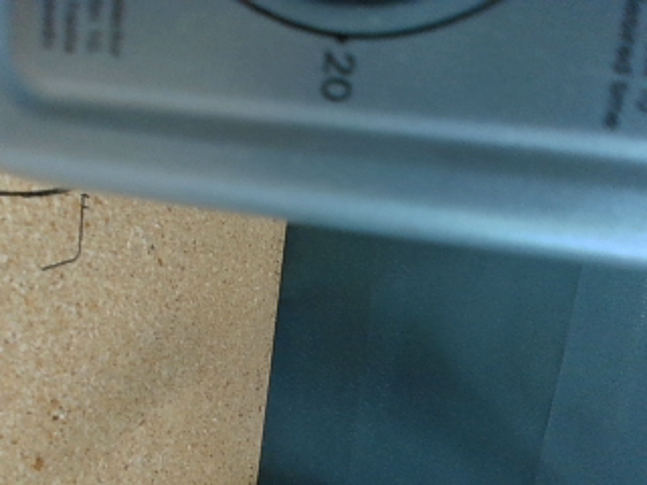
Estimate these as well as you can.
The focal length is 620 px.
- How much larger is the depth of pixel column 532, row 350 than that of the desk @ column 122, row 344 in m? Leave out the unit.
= 0.15
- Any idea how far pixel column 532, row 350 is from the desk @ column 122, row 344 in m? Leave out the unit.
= 0.27
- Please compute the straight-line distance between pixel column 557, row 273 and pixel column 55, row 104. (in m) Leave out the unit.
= 0.37
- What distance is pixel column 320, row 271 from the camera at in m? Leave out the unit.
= 0.43
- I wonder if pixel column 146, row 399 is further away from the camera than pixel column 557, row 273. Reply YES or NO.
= NO
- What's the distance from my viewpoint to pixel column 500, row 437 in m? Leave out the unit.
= 0.42
